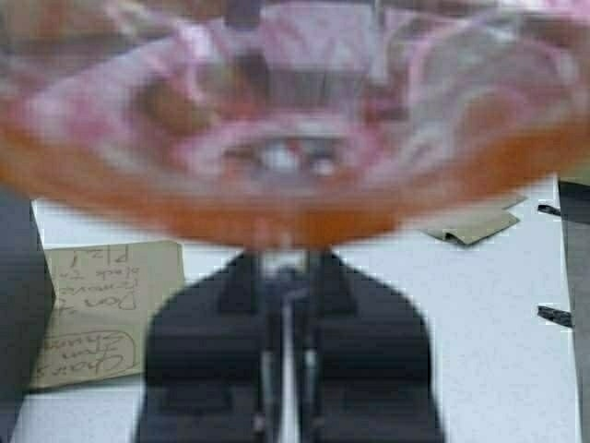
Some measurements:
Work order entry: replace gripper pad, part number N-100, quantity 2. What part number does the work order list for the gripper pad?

N-100

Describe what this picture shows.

A dark gripper is seen over a white surface with a piece of brown cardboard with handwriting on it, while a blurry, shiny pink and orange object fills the top of the view.

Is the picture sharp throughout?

No, the image is low in detail, and the pink and orange object near the camera is badly blurred.

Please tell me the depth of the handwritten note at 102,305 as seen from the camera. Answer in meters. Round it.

Roughly 0.78 metres

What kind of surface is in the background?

A flat white surface

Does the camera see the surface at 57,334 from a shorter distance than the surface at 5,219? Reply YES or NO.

NO

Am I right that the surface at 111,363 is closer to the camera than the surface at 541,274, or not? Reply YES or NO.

YES

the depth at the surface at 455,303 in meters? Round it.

Roughly 0.85 metres

